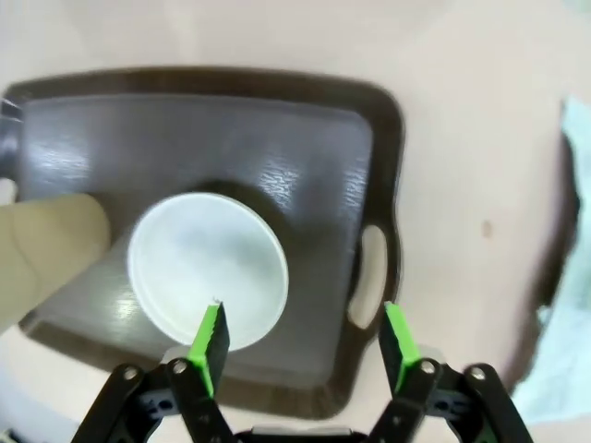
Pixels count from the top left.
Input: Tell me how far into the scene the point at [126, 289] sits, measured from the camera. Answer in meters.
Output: 0.285 meters
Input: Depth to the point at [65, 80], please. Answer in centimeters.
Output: 22.5 centimeters
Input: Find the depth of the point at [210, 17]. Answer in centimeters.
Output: 22.9 centimeters
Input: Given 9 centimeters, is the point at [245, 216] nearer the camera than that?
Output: no
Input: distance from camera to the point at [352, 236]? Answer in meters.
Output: 0.261 meters
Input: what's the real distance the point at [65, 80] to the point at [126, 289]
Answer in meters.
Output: 0.203 meters
